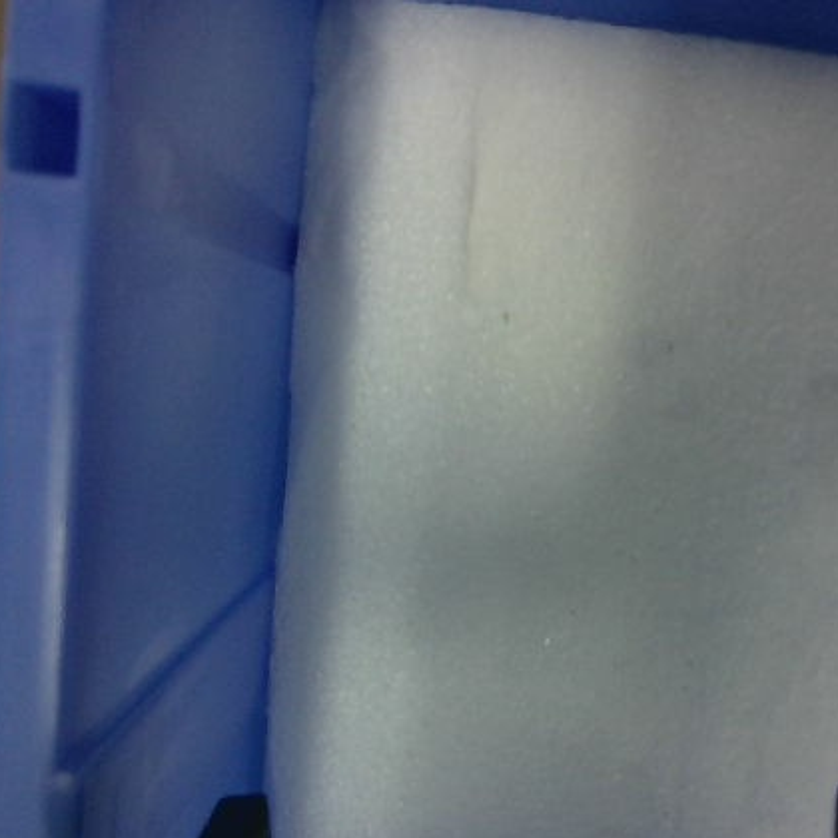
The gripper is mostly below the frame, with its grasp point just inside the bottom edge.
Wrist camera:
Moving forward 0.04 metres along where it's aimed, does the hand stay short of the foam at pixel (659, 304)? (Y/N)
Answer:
Y
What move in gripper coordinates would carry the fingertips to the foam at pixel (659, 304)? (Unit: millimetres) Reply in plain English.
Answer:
The TCP reaches the foam at pixel (659, 304) after a tool-frame translation of 32 millimetres right, 93 millimetres up and 75 millimetres forward.
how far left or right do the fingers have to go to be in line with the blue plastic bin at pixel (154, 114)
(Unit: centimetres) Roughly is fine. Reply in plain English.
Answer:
The lateral move that lines the hand up with the blue plastic bin at pixel (154, 114) is 6 centimetres left.
